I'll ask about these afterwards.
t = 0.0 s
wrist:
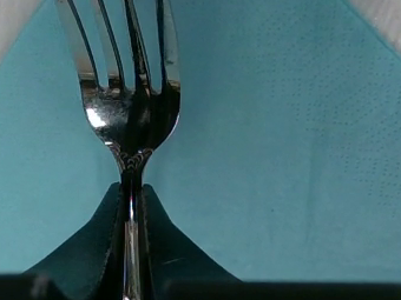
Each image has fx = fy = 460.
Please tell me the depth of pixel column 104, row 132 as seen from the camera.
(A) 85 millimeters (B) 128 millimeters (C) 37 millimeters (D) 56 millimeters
(B)
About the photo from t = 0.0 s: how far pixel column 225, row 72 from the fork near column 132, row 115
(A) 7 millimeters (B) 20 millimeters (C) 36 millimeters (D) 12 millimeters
(C)
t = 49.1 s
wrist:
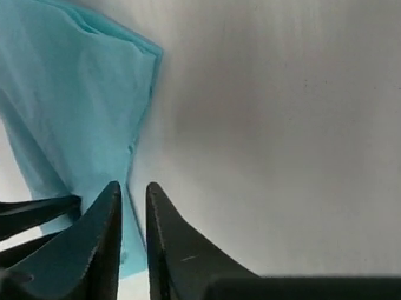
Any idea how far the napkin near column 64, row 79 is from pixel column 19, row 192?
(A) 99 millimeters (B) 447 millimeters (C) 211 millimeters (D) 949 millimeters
(A)
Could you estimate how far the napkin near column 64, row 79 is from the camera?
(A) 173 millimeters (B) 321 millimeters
(A)
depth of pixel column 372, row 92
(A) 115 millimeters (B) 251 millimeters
(A)
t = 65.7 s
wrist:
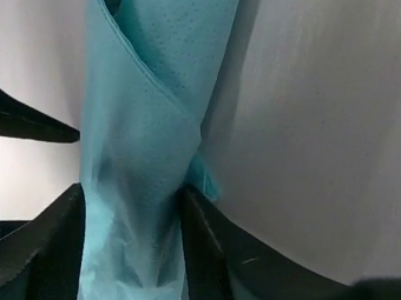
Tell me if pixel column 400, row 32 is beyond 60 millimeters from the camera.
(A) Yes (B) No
(A)
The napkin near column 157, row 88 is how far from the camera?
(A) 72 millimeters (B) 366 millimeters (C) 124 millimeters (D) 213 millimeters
(C)
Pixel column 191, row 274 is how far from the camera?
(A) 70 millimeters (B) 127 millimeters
(B)
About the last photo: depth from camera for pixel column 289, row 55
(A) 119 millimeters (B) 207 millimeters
(A)
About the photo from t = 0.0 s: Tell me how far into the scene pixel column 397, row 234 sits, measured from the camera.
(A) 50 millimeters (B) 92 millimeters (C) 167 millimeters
(C)
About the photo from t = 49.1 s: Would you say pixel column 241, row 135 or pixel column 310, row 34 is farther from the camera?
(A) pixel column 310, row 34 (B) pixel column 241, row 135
(B)
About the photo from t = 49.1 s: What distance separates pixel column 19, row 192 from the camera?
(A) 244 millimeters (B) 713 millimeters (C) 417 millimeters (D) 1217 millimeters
(A)
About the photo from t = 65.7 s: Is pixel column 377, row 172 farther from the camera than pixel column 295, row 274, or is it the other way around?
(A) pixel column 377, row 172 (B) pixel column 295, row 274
(A)
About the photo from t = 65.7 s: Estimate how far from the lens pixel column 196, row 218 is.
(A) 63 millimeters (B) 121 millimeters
(B)
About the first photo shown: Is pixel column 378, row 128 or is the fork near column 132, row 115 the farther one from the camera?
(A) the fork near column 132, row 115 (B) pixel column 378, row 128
(B)
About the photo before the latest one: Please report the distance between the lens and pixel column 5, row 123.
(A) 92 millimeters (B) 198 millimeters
(B)
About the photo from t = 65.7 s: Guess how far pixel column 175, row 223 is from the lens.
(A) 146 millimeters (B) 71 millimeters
(A)
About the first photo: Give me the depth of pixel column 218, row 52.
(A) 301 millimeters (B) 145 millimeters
(B)
